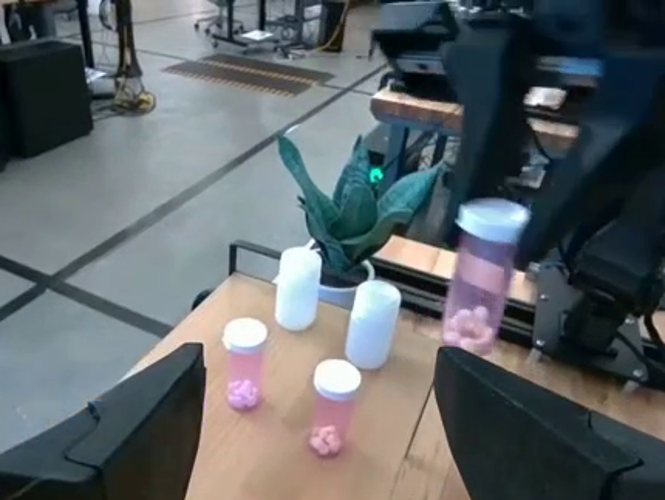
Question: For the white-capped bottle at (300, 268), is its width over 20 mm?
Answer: yes

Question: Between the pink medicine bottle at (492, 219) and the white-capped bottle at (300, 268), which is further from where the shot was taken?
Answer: white-capped bottle

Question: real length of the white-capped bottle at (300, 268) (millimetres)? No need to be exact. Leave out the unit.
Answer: 66

